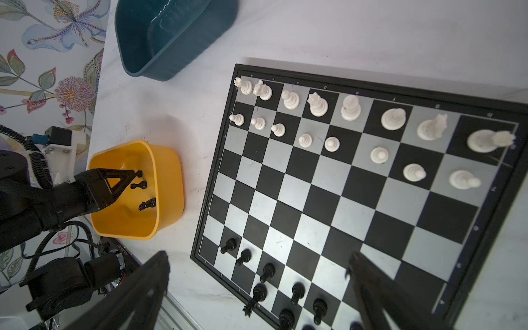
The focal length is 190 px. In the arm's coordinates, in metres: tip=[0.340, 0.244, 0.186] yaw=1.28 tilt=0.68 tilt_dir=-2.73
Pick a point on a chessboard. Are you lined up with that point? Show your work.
Chessboard: pixel (301, 203)
Going straight down, the gripper lands at: (312, 203)
Gap right in the picture ≈ -0.014 m
Gap up in the picture ≈ -0.002 m
Picture right, in the arm's axes = (cos(yaw), sin(yaw)) = (cos(1.28), sin(1.28)) = (0.287, 0.958)
Picture up, in the arm's axes = (-sin(yaw), cos(yaw)) = (-0.958, 0.287)
Move = gap right × picture right + gap up × picture up = -0.014 × (0.287, 0.958) + (-0.002) × (-0.958, 0.287) = (-0.002, -0.014) m
New position = tip + move = (0.340, 0.244) + (-0.002, -0.014) = (0.338, 0.230) m
Length of the move = √((-0.002)² + (-0.014)²) = 0.014 m
Lined up (within 0.02 m)? 0.014 < 0.02, so yes
